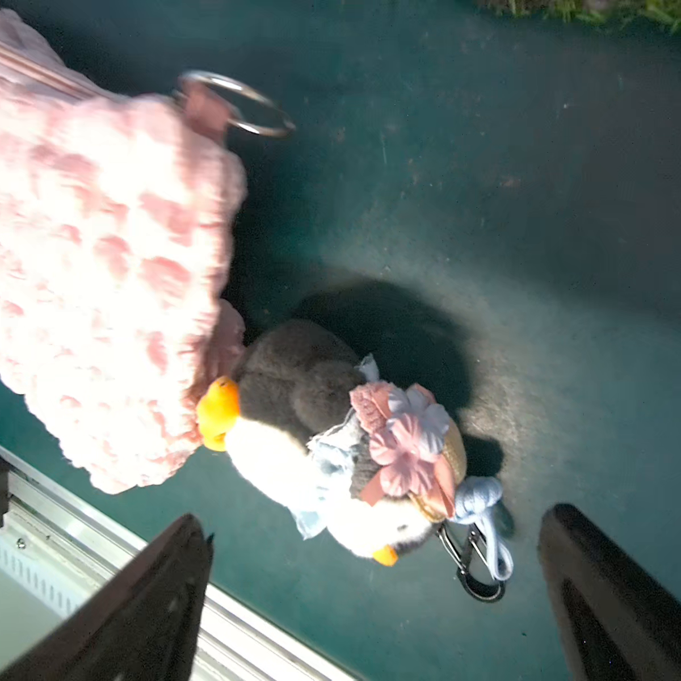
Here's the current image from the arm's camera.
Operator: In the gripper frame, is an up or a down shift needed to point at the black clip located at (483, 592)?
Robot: down
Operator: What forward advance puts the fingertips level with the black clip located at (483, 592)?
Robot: 6.0 cm
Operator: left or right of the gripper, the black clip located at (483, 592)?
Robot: right
